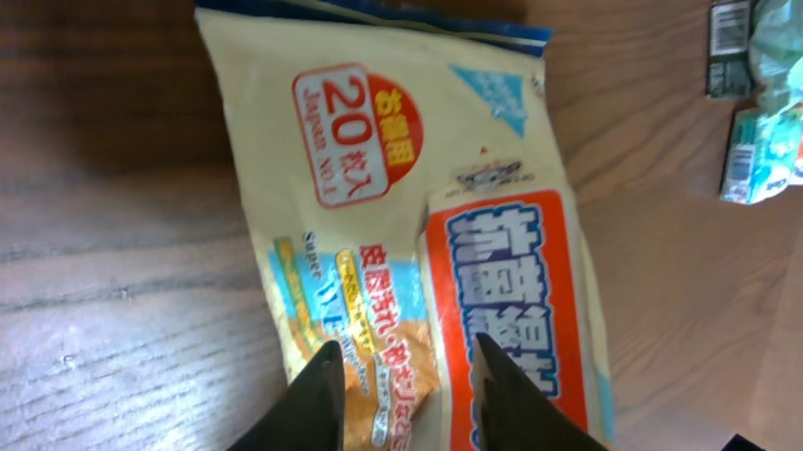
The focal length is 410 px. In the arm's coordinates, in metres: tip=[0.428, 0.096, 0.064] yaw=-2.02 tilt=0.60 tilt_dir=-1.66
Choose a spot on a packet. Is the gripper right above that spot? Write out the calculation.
Packet: pixel (419, 242)
Going straight down, the gripper lands at: (338, 319)
Error right in the image: about 0.024 m
Error up in the image: about 0.022 m
Image right, in the arm's axes = (cos(yaw), sin(yaw)) = (cos(-2.02), sin(-2.02)) = (-0.434, -0.901)
Image up, in the arm's axes = (-sin(yaw), cos(yaw)) = (0.901, -0.434)
Move = error right * image right + error up * image up = 0.024 * (-0.434, -0.901) + 0.022 * (0.901, -0.434) = (0.009, -0.031) m
Target = tip + move = (0.428, 0.096) + (0.009, -0.031) = (0.437, 0.065) m
Distance to move = sqrt(0.009^2 + (-0.031)^2) = 0.032 m
Lined up (within 0.02 m)? 0.032 >= 0.02, so no
